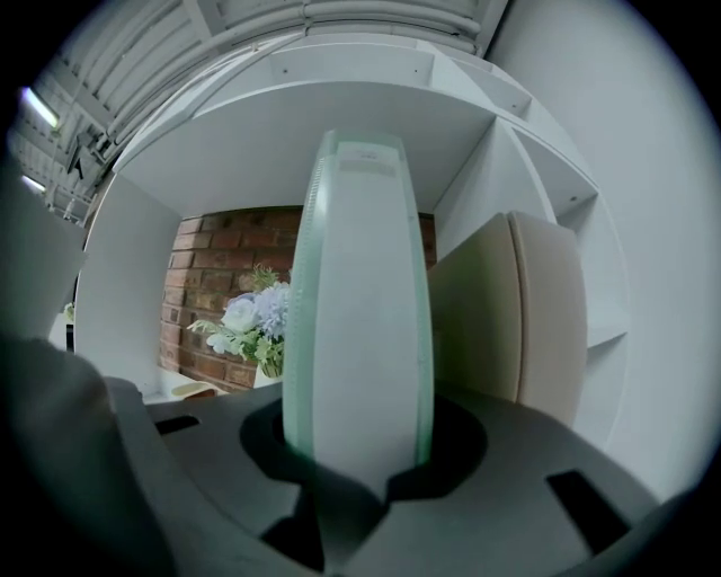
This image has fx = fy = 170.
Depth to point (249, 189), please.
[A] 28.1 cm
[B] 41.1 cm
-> A
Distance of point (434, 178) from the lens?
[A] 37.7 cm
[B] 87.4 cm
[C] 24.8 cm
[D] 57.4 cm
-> C
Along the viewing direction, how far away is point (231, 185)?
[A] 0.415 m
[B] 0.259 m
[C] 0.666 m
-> B
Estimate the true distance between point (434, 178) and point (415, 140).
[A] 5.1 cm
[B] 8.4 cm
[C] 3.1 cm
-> B
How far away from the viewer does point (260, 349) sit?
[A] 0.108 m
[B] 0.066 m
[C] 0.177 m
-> A
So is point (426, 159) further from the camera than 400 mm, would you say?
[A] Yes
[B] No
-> B
